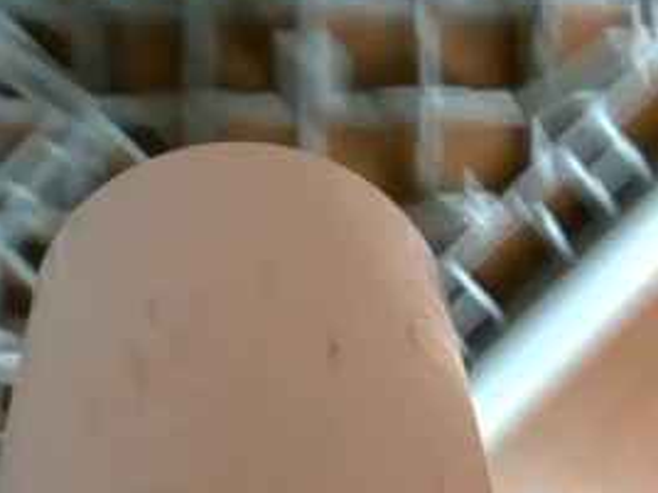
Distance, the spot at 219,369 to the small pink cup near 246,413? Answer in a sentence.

Between the spot at 219,369 and the small pink cup near 246,413, the distance is 0.6 cm.

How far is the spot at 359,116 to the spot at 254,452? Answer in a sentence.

The spot at 359,116 and the spot at 254,452 are 19.7 cm apart.

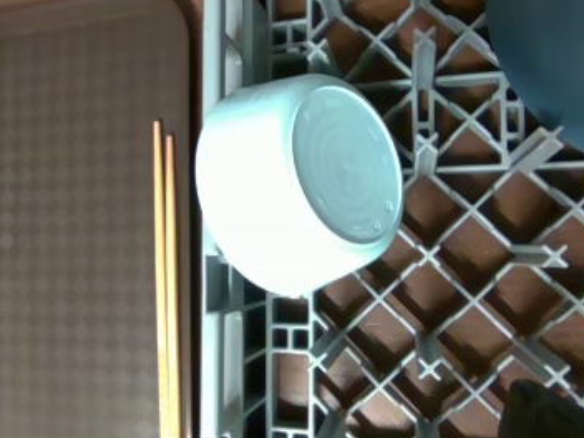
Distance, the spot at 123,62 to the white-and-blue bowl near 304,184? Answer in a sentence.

Between the spot at 123,62 and the white-and-blue bowl near 304,184, the distance is 22.9 cm.

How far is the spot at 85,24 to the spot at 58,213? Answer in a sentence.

The spot at 85,24 and the spot at 58,213 are 15.1 cm apart.

